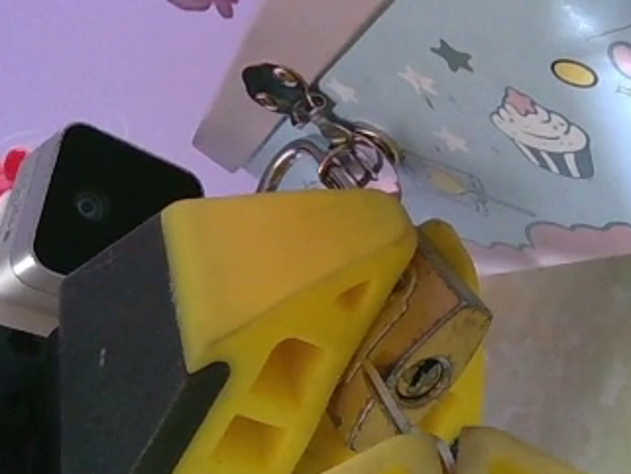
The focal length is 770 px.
Let me know the depth of the point at (506, 386). [cm] Roughly is fine. -> 26 cm
Any idea how far the keyhole located at (423, 380) is from the brass padlock located at (433, 327) (cm)? Roughly is fine. -> 1 cm
Say the depth of the brass padlock located at (433, 327). [cm] Roughly is fine. -> 11 cm
Does the keyhole located at (423, 380) fall at a range of less than 8 cm from the camera? -> no
How far does the camera sit from the point at (457, 294) (cm)? Roughly is fine. -> 11 cm
When you look at this photo, can you tell me which of the two, the point at (376, 235) or the point at (109, 95), is positioned farther away from the camera that took it? -> the point at (109, 95)
From this vantage point, how far off is the point at (79, 238) (cm)? Roughly is fine. -> 19 cm
